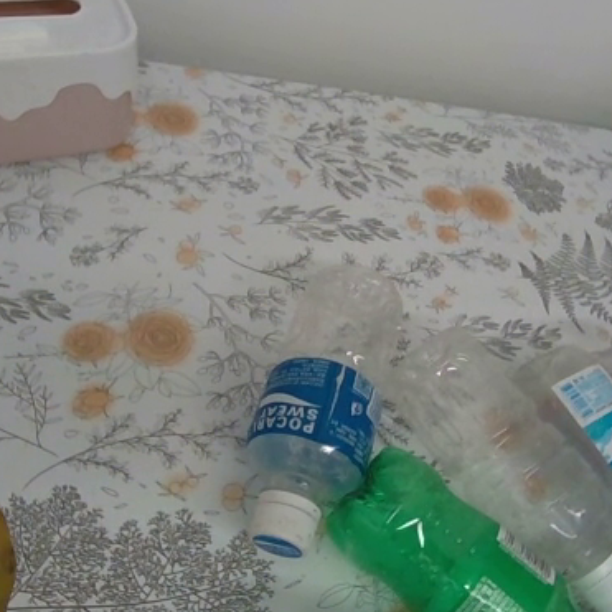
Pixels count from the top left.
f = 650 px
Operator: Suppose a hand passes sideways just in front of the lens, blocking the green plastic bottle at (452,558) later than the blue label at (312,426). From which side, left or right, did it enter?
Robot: left
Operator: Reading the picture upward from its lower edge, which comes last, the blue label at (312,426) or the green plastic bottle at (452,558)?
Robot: the blue label
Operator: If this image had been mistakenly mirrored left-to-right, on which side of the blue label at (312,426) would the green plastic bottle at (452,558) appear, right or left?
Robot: left
